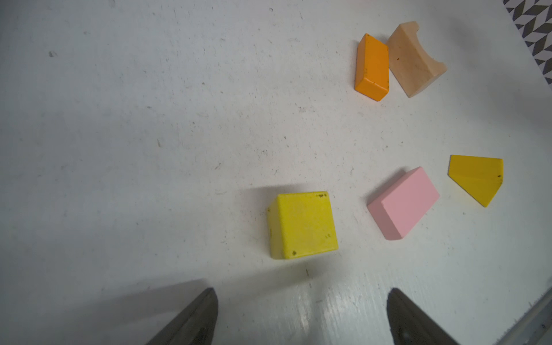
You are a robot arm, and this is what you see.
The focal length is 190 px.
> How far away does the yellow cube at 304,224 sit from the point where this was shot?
Maybe 3.8 inches.
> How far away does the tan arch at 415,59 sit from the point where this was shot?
Maybe 7.4 inches.
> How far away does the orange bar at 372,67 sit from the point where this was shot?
Maybe 6.9 inches.
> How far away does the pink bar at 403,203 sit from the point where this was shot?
Maybe 5.6 inches.
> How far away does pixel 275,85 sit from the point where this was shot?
Maybe 5.9 inches.
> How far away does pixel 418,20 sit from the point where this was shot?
Maybe 11.0 inches.
